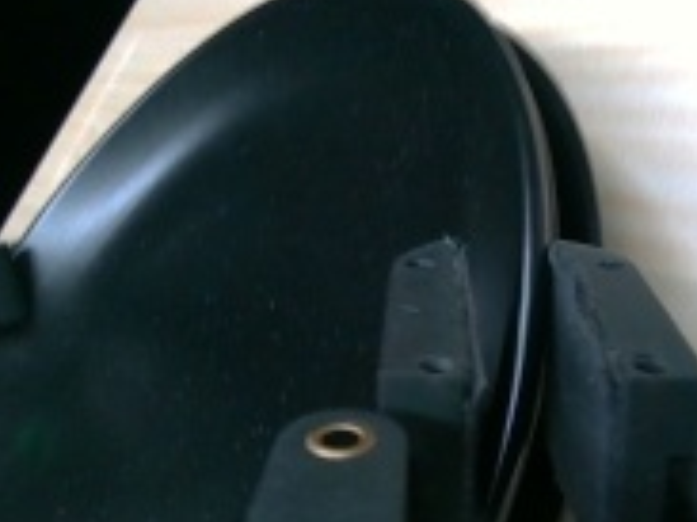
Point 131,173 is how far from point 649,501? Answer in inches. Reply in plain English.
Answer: A straight line from point 649,501 to point 131,173 would be 8.3 inches long.
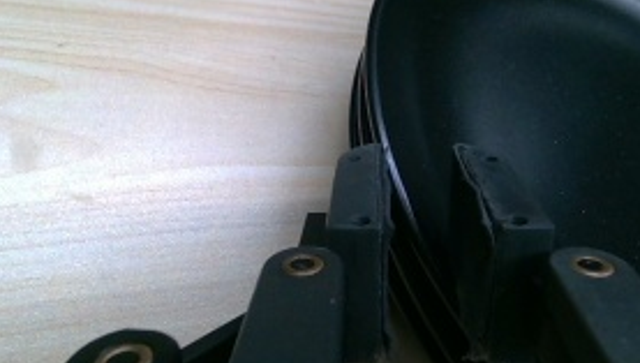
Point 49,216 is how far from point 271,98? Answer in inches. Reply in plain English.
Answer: A straight line from point 271,98 to point 49,216 would be 2.9 inches long.
